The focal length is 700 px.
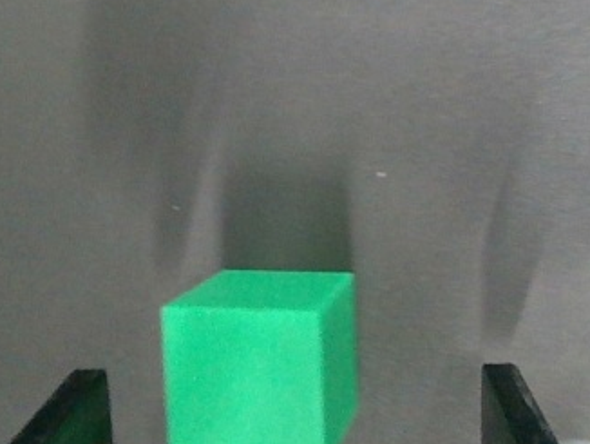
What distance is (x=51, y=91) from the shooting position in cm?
19.1

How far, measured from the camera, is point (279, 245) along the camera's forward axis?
18.0 centimetres

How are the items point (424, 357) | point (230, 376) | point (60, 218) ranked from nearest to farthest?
1. point (230, 376)
2. point (424, 357)
3. point (60, 218)

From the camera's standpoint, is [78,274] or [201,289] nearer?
[201,289]

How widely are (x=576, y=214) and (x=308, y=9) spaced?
8.0 cm

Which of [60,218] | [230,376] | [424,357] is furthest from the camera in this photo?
[60,218]

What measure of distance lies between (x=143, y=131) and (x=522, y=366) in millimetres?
112

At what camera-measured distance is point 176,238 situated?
0.187m

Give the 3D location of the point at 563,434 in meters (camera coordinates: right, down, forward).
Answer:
(0.064, 0.050, 0.168)

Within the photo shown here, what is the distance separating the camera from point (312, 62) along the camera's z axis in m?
0.170

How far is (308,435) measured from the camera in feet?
0.483

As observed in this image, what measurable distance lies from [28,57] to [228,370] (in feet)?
0.340

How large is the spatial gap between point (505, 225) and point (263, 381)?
6.6 cm

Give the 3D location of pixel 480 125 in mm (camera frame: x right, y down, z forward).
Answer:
(44, -23, 161)

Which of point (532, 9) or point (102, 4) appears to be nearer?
point (532, 9)

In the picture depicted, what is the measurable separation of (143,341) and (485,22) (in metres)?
0.121

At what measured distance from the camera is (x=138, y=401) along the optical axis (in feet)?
0.651

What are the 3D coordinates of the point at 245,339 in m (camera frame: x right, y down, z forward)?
(-0.010, 0.024, 0.149)

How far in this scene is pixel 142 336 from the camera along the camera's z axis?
19.5cm

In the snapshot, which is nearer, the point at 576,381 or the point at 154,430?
the point at 576,381

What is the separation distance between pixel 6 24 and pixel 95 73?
3.0 centimetres

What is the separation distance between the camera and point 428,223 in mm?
169

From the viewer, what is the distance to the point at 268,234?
18.0 centimetres
